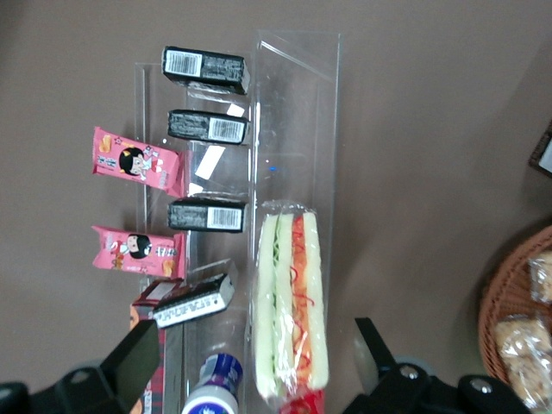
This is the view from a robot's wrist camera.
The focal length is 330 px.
Let me check the distance from pixel [191, 167] to pixel [324, 289]. I need it in cm. A rough figure will do. Tell me briefly.
=> Estimated: 25 cm.
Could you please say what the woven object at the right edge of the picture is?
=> A brown wicker basket
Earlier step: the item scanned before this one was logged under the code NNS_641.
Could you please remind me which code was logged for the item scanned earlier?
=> The item scanned earlier was logged under the code NNS_641.
Compute the depth of the sandwich at [291, 303] in camera coordinates. I need it in cm. A rough figure will do. Tell me briefly.
=> 26 cm, roughly.
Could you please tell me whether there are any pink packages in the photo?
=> Yes, there are.
How far is pixel [362, 268] to the sandwich at [291, 303]? I need it in cm. A rough figure will do. Tell me briefly.
=> About 24 cm.
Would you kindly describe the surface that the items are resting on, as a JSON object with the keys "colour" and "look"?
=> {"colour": "greyish brown", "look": "plain and smooth"}
Pixel [62, 172] is how far from pixel [300, 28]? I need it in cm. A rough figure will do. Tell me briefly.
=> Somewhere around 38 cm.
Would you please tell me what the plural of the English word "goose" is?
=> The plural of "goose" is "geese".
